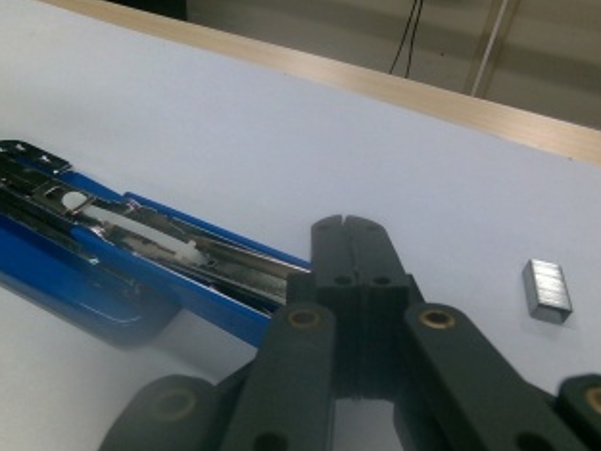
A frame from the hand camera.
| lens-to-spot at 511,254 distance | 18.2 centimeters |
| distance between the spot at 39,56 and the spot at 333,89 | 22.1 centimeters |
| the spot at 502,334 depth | 15.1 centimeters |
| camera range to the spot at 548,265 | 16.8 centimeters |
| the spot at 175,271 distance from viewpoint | 12.5 centimeters |
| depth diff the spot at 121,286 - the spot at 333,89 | -15.8 centimeters |
